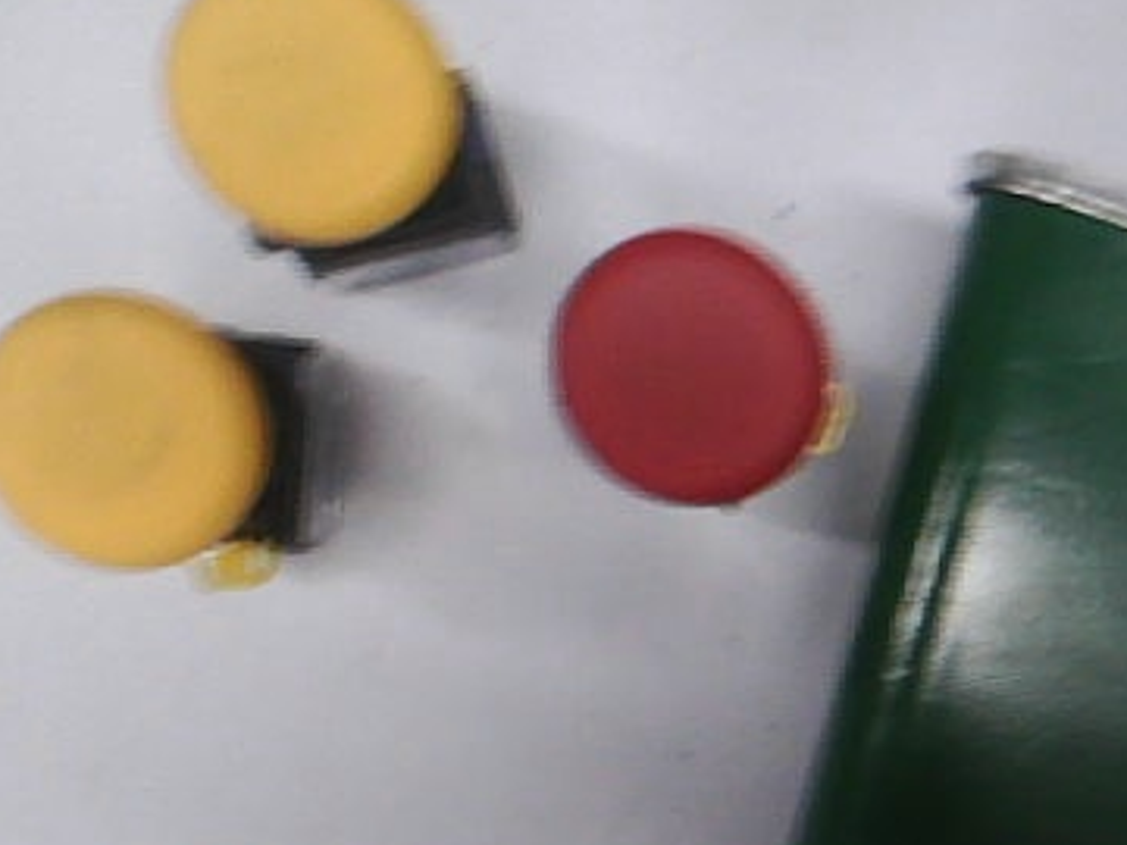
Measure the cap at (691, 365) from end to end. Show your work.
Physical size ≈ 3.8 cm
Edge pixels: (599, 258), (785, 474)
Size in the image = √((785 − 599)² + (474 − 258)²) = 285 px
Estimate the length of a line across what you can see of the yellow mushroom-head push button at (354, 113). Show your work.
Physical size ≈ 3.5 cm
Edge pixels: (219, 199), (444, 57)
Size in the image = √((444 − 219)² + (199 − 57)²) = 266 px
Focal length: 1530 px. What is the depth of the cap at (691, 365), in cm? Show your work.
Depth = focal length × physical size ÷ size in the image = 1530 × 3.8 ÷ 285 = 20.4 cm
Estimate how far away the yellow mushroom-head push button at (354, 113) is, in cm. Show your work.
Depth = focal length × physical size ÷ size in the image = 1530 × 3.5 ÷ 266 = 20.1 cm
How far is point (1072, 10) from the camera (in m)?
0.282
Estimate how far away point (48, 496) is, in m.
0.207
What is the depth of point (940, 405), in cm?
22.2
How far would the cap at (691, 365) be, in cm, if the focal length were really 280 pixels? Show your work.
Depth = focal length × physical size ÷ size in the image = 280 × 3.8 ÷ 285 = 3.7 cm
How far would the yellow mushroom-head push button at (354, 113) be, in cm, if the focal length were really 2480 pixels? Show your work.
Depth = focal length × physical size ÷ size in the image = 2480 × 3.5 ÷ 266 = 32.6 cm
